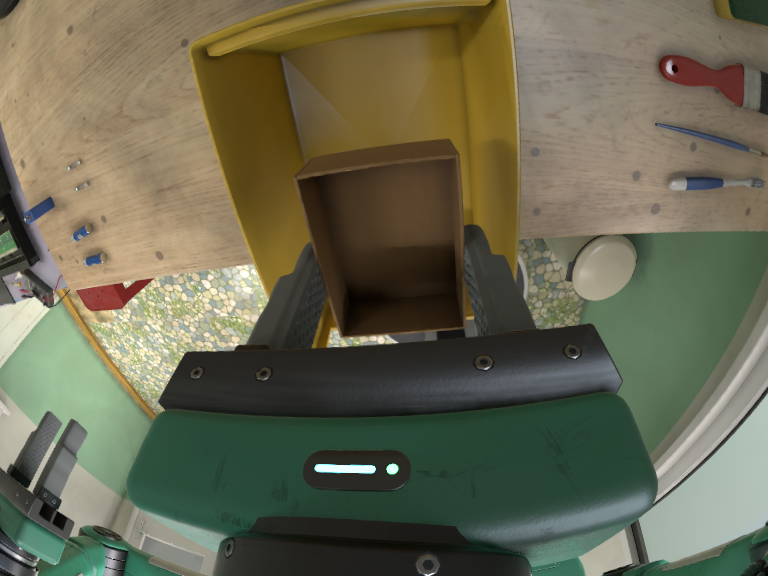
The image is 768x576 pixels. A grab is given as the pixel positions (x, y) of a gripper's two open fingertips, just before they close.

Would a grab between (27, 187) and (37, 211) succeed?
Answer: No

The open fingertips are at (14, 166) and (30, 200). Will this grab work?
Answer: No

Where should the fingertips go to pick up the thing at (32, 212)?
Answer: [[36, 196], [46, 220]]

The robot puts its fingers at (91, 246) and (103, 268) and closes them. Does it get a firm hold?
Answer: Yes

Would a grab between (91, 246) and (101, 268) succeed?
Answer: Yes

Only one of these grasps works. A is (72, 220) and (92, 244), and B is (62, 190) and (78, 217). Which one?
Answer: A

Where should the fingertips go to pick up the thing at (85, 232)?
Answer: [[77, 220], [89, 242]]

